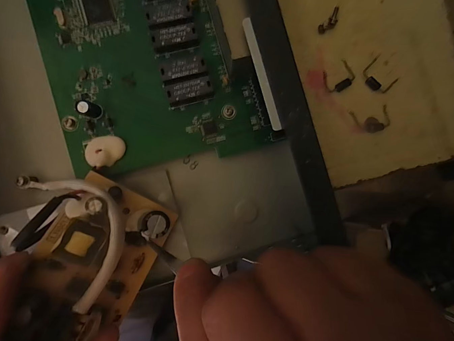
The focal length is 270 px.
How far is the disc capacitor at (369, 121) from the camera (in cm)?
17.0
